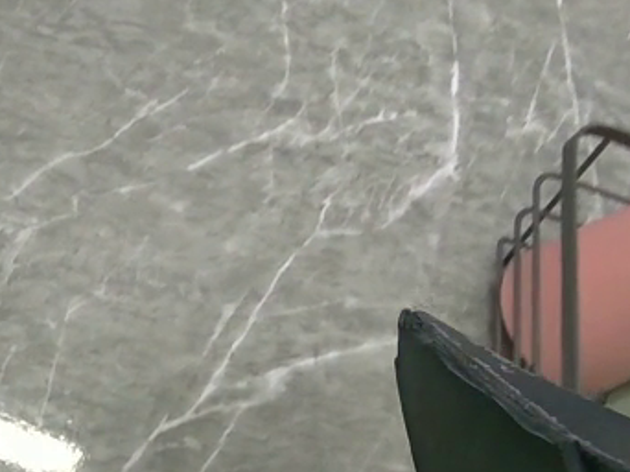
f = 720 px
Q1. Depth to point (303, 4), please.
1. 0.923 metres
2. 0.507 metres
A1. 2

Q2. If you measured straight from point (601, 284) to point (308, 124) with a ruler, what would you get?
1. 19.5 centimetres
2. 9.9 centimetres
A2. 1

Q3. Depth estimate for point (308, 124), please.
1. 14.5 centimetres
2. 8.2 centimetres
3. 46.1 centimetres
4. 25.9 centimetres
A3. 3

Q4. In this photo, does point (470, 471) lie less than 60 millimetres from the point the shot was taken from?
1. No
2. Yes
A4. 1

